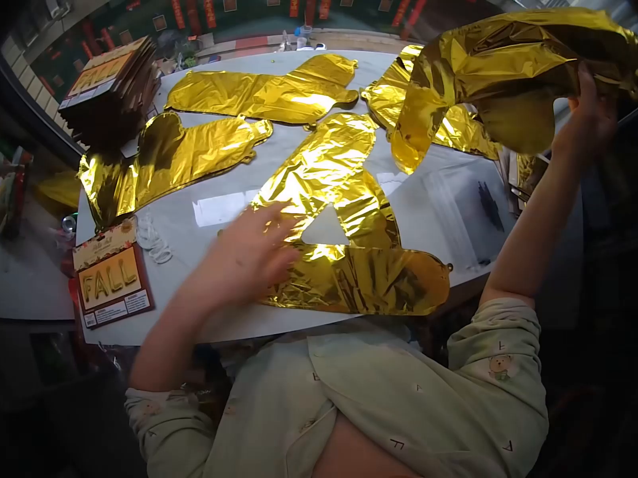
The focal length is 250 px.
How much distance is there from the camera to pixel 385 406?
200mm

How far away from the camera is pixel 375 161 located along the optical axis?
42.1 centimetres

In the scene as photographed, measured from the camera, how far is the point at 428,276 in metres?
0.389

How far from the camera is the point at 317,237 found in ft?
1.252

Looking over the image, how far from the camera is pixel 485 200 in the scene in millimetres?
439

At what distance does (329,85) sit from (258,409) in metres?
0.567

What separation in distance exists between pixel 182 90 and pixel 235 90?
0.131 meters

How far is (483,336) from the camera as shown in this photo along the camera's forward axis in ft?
0.848

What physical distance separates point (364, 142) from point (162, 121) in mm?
419

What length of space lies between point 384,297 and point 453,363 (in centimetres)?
16.1

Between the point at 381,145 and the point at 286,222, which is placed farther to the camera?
the point at 381,145

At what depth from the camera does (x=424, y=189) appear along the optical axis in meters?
0.422

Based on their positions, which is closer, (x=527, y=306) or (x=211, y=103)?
(x=527, y=306)

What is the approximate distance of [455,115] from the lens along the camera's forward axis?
46.5 centimetres

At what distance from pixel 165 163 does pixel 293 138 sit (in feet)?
0.813

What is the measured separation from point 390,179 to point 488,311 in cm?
27.8

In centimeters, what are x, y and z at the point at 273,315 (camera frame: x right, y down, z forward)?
(-6.8, 11.4, 35.0)

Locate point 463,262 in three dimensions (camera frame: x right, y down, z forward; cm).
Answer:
(26.9, 4.6, 40.1)

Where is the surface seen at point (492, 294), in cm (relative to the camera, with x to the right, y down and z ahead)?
(26.8, 8.9, 30.4)

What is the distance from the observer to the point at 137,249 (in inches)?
13.04
